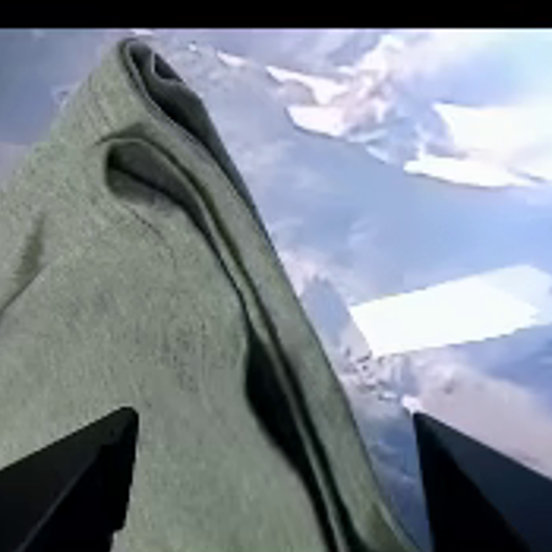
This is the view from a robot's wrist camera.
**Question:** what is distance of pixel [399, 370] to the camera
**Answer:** 23.3 cm

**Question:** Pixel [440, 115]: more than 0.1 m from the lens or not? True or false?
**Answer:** true

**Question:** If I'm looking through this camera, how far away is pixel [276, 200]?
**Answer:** 24.3 cm

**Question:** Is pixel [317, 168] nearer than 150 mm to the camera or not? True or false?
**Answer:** false

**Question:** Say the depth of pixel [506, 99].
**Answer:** 19.5 cm

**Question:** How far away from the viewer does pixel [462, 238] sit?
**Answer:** 21.2 cm

